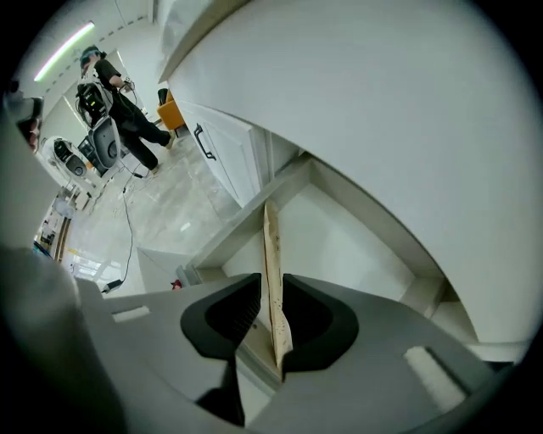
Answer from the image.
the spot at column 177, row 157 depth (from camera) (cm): 125.5
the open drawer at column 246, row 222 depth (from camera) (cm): 15.6
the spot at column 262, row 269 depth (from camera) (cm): 17.2
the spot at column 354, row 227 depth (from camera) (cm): 16.2
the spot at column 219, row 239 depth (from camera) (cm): 14.7
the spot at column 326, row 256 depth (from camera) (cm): 16.1
